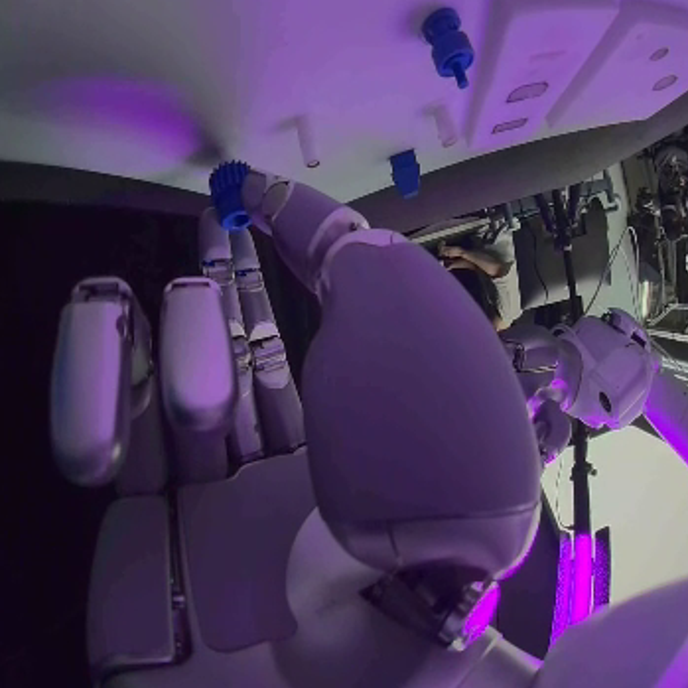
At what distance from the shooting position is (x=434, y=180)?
25.5 centimetres

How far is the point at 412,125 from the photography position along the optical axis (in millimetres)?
134

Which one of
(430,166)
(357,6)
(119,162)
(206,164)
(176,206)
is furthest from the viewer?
(430,166)

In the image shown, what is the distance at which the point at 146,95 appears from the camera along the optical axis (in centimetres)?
5.5

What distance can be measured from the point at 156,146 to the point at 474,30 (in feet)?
0.445

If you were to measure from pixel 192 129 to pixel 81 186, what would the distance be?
0.072 meters

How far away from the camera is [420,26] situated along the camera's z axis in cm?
6.4

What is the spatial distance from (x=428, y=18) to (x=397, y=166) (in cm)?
11.3

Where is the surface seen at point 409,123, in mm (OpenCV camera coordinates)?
(41, -101, 131)

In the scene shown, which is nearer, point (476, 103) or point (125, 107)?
point (125, 107)

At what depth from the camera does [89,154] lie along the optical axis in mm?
62

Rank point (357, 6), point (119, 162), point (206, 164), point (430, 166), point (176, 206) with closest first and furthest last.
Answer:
point (357, 6)
point (119, 162)
point (206, 164)
point (176, 206)
point (430, 166)

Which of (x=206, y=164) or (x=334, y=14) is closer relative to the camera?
(x=334, y=14)

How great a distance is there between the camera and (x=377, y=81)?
0.296 feet

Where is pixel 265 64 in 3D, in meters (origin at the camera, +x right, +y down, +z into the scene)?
(-0.025, -0.074, 0.065)

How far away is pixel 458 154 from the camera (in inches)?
7.55

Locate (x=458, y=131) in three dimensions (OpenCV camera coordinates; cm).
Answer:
(8.1, -11.1, 14.8)

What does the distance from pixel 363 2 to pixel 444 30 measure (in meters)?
0.031

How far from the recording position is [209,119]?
0.080 m

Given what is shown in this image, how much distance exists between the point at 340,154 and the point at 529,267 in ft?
4.561

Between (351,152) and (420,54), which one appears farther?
(351,152)

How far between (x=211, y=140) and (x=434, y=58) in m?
0.097

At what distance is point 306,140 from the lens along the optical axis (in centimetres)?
10.4
